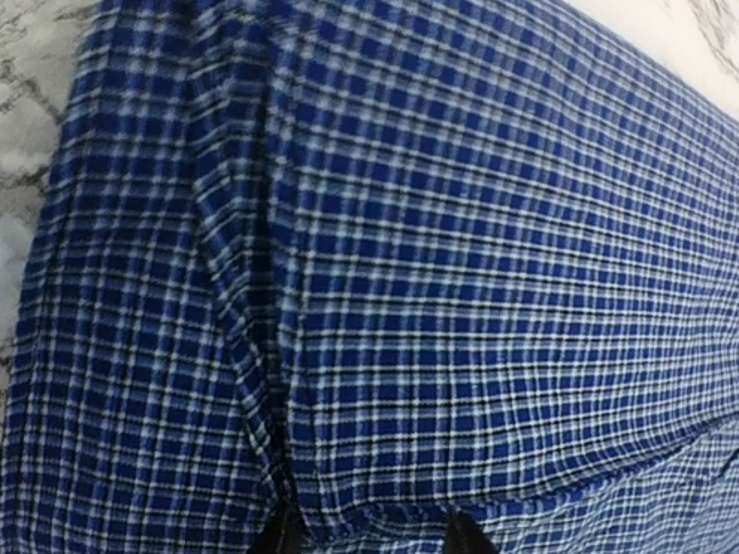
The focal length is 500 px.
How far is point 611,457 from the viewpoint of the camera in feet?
0.461

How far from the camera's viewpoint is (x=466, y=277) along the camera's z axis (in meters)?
0.116

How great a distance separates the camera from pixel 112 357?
89 millimetres

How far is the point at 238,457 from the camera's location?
101mm

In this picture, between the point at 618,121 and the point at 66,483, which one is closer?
the point at 66,483

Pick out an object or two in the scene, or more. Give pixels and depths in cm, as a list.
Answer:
- shirt (478, 281): 11.8 cm

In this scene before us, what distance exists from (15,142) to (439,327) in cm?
10.1

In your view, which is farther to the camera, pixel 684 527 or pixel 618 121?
pixel 684 527

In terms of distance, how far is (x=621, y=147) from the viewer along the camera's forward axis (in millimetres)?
128

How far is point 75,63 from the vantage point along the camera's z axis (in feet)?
0.276

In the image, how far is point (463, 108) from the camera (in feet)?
0.352

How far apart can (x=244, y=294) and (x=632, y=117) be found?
0.116 metres

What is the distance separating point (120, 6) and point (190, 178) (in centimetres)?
3.7

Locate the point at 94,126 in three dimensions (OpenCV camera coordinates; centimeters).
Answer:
(-5.1, -2.8, 8.1)

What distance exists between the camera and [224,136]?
0.090m

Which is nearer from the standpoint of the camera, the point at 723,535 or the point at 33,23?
the point at 33,23

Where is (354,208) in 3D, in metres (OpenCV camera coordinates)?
(-0.003, -0.014, 0.104)
